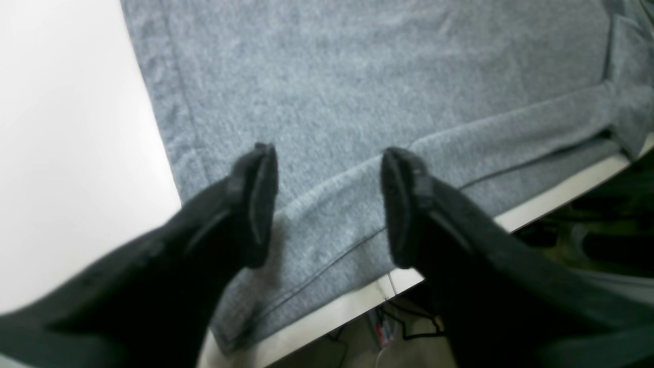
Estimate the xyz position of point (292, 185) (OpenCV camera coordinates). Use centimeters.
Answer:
(-3.1, -0.2, 21.5)

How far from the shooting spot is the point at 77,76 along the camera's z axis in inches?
7.34

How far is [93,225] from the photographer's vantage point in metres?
0.179

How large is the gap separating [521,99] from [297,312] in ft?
1.010

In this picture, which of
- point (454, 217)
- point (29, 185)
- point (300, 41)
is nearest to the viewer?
point (454, 217)

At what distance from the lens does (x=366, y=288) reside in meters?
0.222

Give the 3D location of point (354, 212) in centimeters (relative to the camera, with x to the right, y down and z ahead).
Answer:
(1.8, 2.0, 22.6)

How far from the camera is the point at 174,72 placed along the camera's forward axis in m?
0.204

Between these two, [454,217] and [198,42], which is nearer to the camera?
[454,217]

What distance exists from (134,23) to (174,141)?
9.3 centimetres

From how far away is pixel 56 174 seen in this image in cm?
17.6

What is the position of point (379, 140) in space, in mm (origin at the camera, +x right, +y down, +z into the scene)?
(40, -40, 239)

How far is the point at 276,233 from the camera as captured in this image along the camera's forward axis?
0.207 meters

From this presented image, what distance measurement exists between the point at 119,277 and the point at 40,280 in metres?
0.186

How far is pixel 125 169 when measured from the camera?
187 mm

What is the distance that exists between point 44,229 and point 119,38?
0.139m

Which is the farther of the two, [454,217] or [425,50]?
[425,50]

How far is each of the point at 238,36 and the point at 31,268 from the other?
21.0cm

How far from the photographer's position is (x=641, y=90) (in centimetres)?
35.7

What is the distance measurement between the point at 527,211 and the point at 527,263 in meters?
0.269

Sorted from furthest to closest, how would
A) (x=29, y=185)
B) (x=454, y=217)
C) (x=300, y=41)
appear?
(x=300, y=41) → (x=29, y=185) → (x=454, y=217)

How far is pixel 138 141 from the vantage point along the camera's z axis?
19.2 cm

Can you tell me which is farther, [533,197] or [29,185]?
[533,197]
